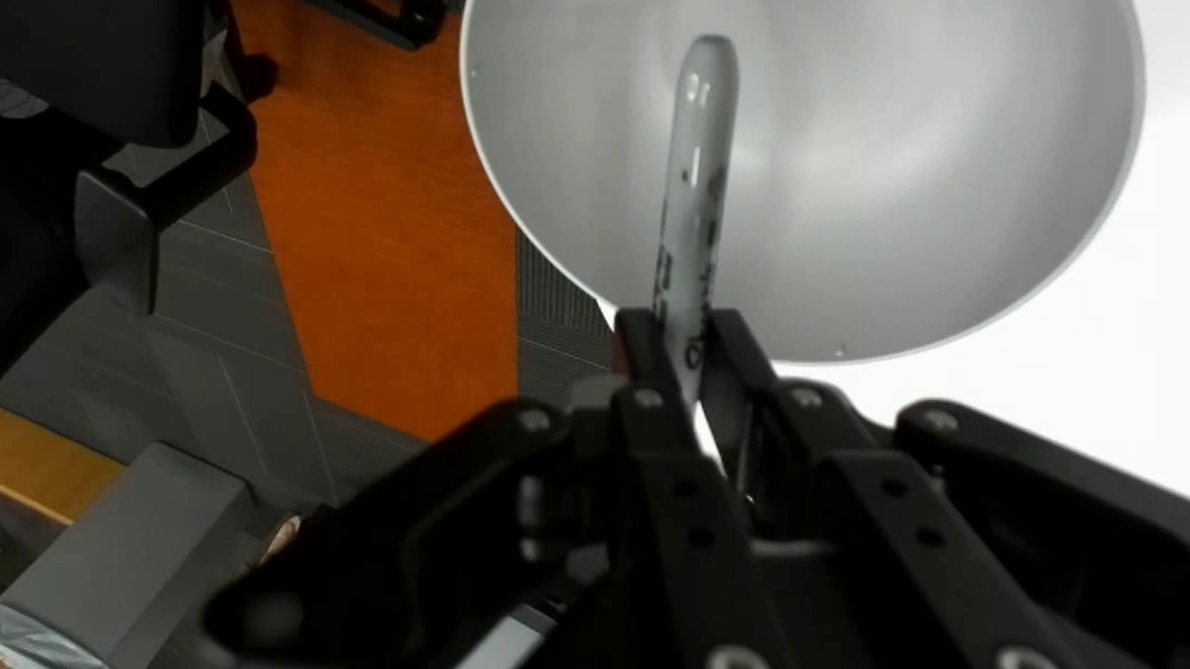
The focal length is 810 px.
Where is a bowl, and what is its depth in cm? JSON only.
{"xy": [919, 229], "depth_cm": 25.3}
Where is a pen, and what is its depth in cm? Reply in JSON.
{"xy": [700, 152], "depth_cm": 15.3}
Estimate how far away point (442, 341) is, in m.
1.691
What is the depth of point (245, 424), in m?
2.353
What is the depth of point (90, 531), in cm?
243.5
